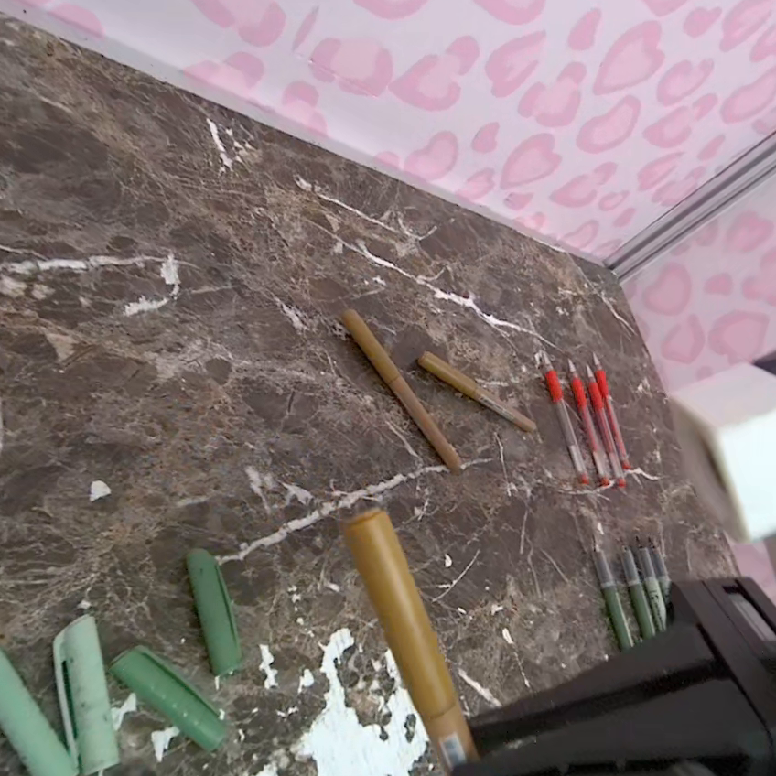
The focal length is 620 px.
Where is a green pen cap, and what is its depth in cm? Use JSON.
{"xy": [152, 680], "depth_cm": 27.0}
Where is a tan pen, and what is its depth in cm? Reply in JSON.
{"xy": [433, 363], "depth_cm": 49.5}
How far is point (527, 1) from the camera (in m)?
0.516
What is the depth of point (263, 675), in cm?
31.5
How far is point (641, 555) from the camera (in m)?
0.604
